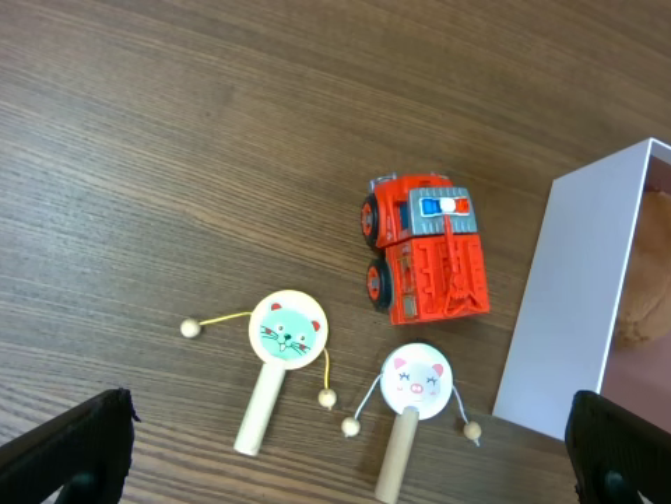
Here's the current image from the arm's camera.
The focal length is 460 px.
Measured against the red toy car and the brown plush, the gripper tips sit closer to the red toy car.
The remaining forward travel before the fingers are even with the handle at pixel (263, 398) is 13.6 cm.
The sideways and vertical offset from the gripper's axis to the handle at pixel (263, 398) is 5.3 cm left and 12.7 cm down.
